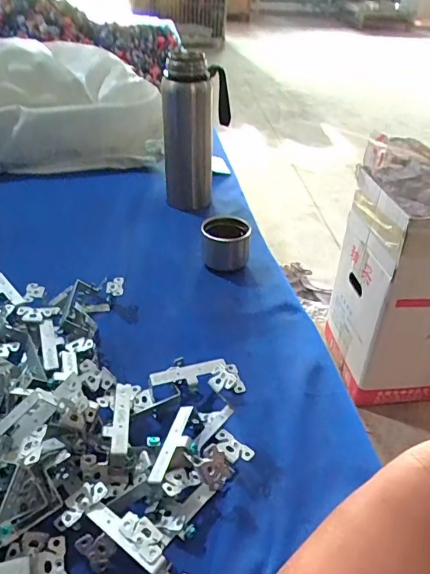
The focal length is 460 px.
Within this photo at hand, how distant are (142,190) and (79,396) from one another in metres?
0.50

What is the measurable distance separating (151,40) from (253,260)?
1372mm

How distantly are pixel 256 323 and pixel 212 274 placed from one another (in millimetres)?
103

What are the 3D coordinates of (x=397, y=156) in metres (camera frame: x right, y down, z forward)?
(0.443, -0.315, 1.117)

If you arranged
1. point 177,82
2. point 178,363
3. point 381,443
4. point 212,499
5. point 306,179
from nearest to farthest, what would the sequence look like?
point 212,499 < point 178,363 < point 177,82 < point 381,443 < point 306,179

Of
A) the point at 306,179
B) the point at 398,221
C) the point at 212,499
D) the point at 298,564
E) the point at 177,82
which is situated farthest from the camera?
the point at 306,179

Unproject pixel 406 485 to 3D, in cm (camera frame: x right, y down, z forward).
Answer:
(11.8, 12.2, 28.3)

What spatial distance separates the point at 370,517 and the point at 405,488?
0.03 metres

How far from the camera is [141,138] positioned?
2.858ft

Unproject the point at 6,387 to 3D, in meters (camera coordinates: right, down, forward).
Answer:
(-0.174, 0.084, 0.384)

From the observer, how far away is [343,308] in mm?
1217

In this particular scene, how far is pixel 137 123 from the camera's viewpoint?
84.9cm

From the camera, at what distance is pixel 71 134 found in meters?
0.80

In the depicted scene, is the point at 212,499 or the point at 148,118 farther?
the point at 148,118

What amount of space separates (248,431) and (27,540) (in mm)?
184

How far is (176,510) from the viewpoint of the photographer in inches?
13.13

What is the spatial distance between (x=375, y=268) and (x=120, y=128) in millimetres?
618

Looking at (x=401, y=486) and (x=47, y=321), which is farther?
(x=47, y=321)

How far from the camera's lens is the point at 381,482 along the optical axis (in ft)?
0.96

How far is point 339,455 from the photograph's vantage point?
38.4 centimetres

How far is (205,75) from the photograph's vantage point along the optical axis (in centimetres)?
63.6

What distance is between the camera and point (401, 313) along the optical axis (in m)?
1.01
